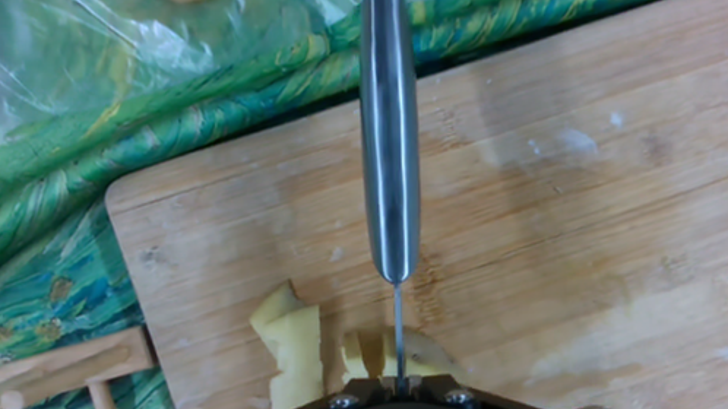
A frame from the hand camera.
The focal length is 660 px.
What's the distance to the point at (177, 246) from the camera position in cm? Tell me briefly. The depth is 28.8 centimetres.
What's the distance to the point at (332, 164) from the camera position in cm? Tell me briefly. The depth is 28.0 centimetres.
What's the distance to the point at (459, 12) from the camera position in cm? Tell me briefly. The depth is 27.5 centimetres.
